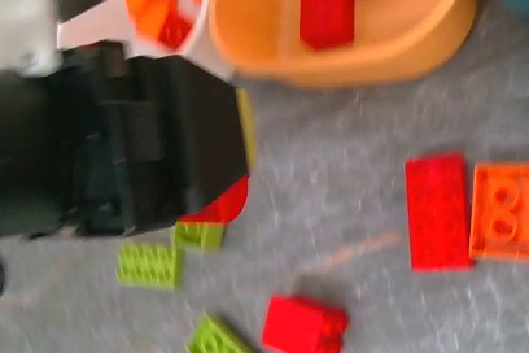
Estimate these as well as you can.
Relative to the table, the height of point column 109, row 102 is one hundred ninety-six millimetres.
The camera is two hundred ninety-five millimetres above the table.
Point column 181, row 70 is one hundred sixty-four millimetres above the table.
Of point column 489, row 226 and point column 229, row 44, point column 489, row 226 is lower.
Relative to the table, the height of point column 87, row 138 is one hundred ninety-four millimetres.
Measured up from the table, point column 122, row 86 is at one hundred eighty-seven millimetres.
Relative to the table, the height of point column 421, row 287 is zero millimetres.
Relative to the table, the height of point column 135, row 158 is one hundred eighty-seven millimetres.
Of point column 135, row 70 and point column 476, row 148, point column 476, row 148 is lower.
